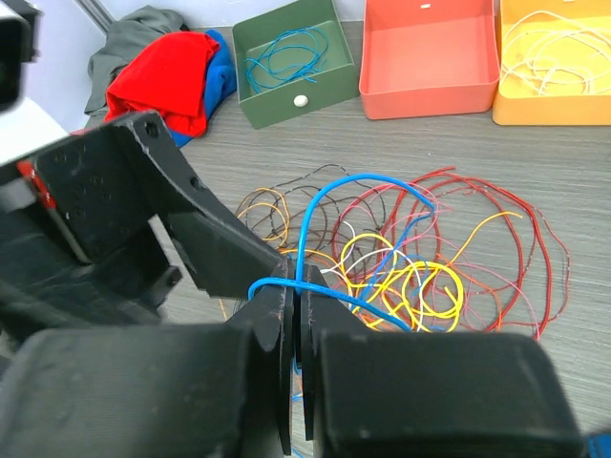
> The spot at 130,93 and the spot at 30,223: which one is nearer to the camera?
the spot at 30,223
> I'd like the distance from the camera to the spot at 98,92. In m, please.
0.744 m
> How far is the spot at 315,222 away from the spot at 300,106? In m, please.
0.196 m
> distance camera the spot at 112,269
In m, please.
0.170 m
